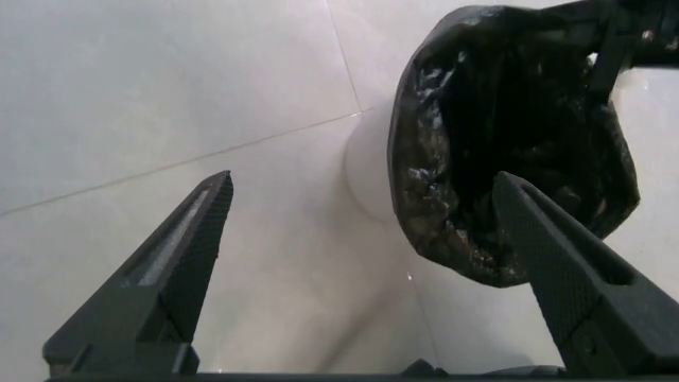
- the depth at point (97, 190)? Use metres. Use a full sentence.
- The depth of point (97, 190) is 0.434 m.
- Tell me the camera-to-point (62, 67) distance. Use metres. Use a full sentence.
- Point (62, 67) has a depth from the camera of 0.427 m.
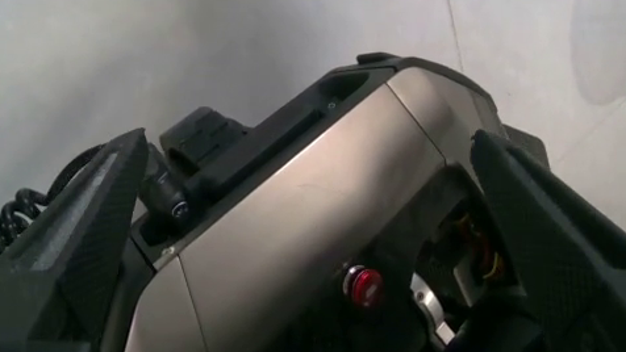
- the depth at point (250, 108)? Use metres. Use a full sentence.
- The depth of point (250, 108) is 0.447 m.
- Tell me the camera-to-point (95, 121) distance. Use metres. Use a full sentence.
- Point (95, 121) has a depth from the camera of 0.369 m.
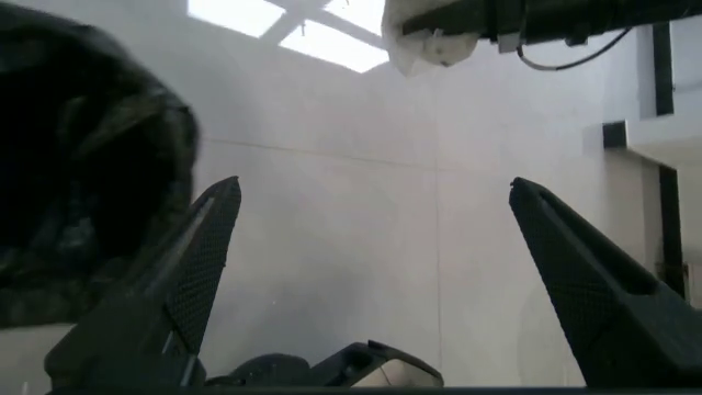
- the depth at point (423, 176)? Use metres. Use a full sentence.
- The depth of point (423, 176) is 0.806 m.
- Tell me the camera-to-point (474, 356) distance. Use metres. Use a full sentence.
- Point (474, 356) has a depth from the camera of 0.834 m.
